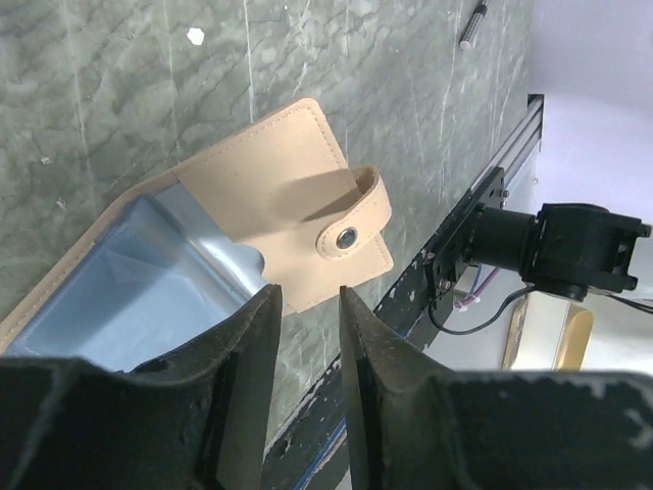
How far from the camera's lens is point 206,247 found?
0.180 meters

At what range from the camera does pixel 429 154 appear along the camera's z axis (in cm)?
34.5

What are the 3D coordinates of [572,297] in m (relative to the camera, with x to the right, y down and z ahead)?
(0.227, 0.046, 0.363)

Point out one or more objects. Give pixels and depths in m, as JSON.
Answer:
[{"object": "tan wallet", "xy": [291, 174], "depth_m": 0.159}, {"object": "small metal pin", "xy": [474, 26], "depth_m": 0.348}]

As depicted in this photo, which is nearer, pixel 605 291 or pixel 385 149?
pixel 385 149

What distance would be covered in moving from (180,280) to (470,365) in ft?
1.764

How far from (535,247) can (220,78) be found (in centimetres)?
32.8

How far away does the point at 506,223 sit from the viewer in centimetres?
40.4

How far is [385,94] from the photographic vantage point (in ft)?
0.899

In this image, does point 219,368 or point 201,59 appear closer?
point 219,368

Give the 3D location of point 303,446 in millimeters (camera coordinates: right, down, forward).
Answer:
(-16, 143, 286)

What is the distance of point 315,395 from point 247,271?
0.135 metres

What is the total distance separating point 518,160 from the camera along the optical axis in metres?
0.566

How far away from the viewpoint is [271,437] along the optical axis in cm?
25.7

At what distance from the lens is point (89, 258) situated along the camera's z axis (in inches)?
5.62

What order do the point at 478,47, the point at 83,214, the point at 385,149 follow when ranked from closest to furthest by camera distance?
the point at 83,214, the point at 385,149, the point at 478,47

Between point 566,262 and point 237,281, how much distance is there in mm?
304

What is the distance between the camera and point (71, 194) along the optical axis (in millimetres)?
138
